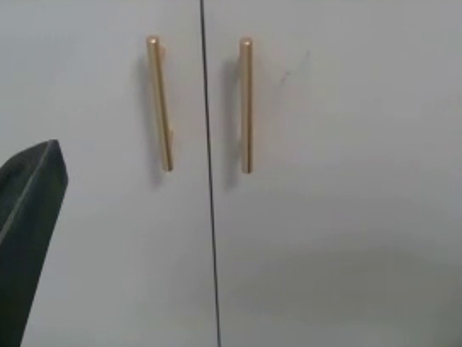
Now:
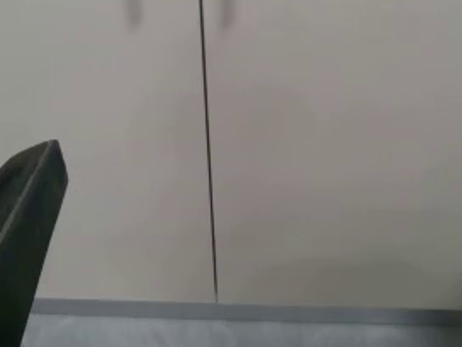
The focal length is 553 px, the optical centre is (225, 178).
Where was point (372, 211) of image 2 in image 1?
[353, 310]
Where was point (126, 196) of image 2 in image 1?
[145, 299]
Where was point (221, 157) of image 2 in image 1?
[225, 273]
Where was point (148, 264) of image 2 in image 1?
[162, 346]
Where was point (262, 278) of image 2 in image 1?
out of view
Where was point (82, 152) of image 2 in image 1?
[109, 269]
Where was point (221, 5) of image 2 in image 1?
[226, 175]
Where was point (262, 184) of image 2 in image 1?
[259, 291]
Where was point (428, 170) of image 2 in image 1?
[398, 283]
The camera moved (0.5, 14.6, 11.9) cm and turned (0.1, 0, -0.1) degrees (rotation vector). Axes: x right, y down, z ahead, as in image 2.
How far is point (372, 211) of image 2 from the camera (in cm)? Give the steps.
Same point in image 1: (353, 310)
Lens distortion: small
Corrected for the turn = (353, 310) rotated by (-0.1, 0, 0.1) degrees = (353, 311)
Parallax in y = 311 - 211 = 100 px
Pixels from centre = 311 - 178 = 133 px
Depth = (focal length * move down - pixels from centre * move ahead) / parallax = (553 * 14.6 - 133 * 11.9) / 100 = (8073.8 - 1582.7) / 100 = 6491.1 / 100 = 64.9 cm
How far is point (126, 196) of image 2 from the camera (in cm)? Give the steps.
Same point in image 1: (145, 299)
Lens distortion: small
Corrected for the turn = (145, 299) rotated by (-0.1, 0, 0.1) degrees = (145, 300)
Parallax in y = 300 - 196 = 104 px
Pixels from centre = 300 - 178 = 122 px
Depth = (focal length * move down - pixels from centre * move ahead) / parallax = (553 * 14.6 - 122 * 11.9) / 104 = (8073.8 - 1451.8) / 104 = 6622 / 104 = 63.7 cm
